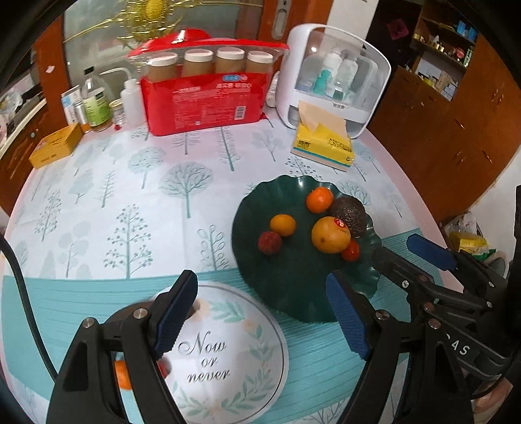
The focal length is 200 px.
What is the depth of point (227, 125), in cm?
44.1
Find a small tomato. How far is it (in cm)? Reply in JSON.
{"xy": [351, 250], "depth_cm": 27.1}
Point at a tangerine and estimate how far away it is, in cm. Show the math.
Position in the image: (320, 200)
Endpoints: (309, 210), (330, 189)
Size in pixels = √((330 - 309)² + (210 - 189)²) = 30 px
Real size ≈ 4.7 cm
Distance from the camera = focal length × real size / size in pixels = 200 × 4.7 / 30 = 31.3 cm
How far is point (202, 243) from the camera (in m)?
0.273
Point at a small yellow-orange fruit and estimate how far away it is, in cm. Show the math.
Position in the image: (282, 224)
Endpoints: (272, 217), (294, 231)
Size in pixels = √((294 - 272)² + (231 - 217)²) = 26 px
Real size ≈ 3.7 cm
Distance from the camera = focal length × real size / size in pixels = 200 × 3.7 / 26 = 28.5 cm
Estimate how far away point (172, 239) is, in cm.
26.8
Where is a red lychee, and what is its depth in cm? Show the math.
Position in the image: (269, 242)
Endpoints: (257, 244), (282, 242)
Size in pixels = √((282 - 257)² + (244 - 242)²) = 25 px
Real size ≈ 3.2 cm
Distance from the camera = focal length × real size / size in pixels = 200 × 3.2 / 25 = 25.6 cm
